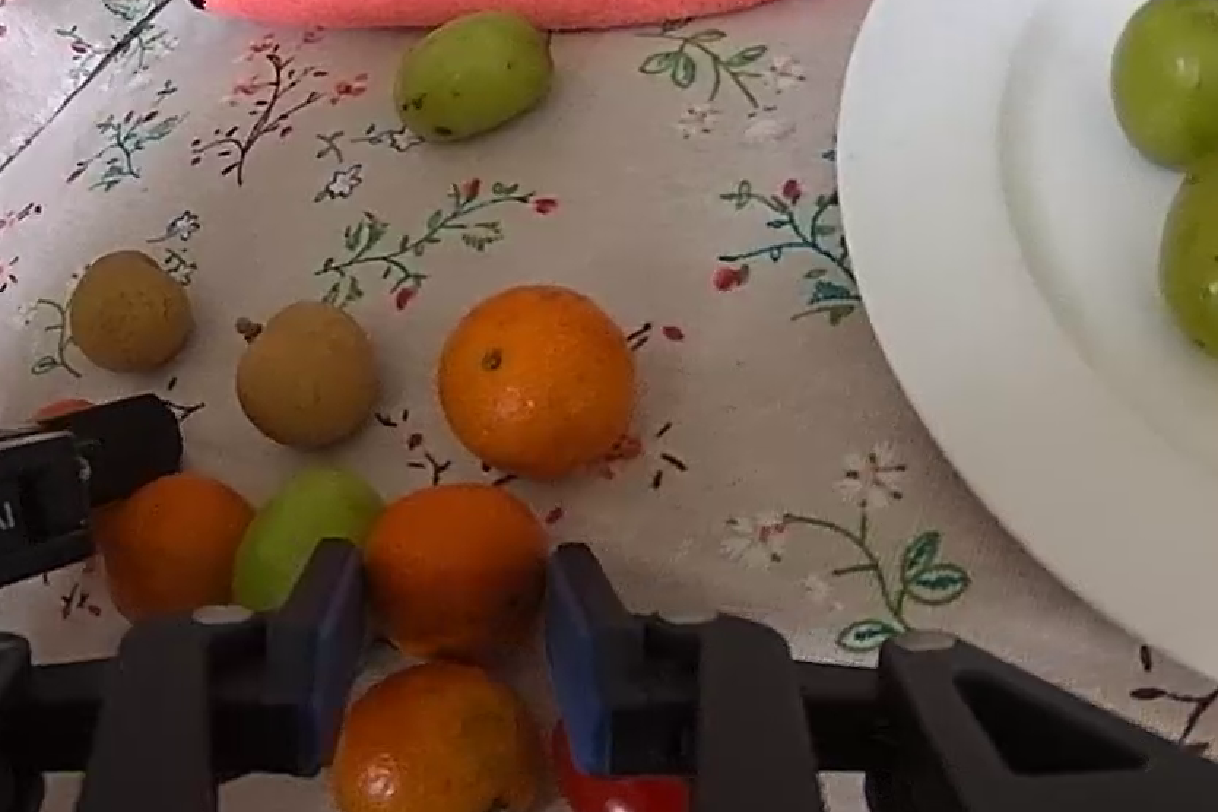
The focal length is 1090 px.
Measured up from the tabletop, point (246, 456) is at 0.0 cm.
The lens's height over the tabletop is 16.2 cm.
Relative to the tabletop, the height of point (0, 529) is 6.5 cm.
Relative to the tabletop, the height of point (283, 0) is 1.7 cm.
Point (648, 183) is 0.0 cm above the tabletop.
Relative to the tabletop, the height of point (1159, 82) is 2.6 cm.
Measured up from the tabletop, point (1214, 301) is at 2.1 cm.
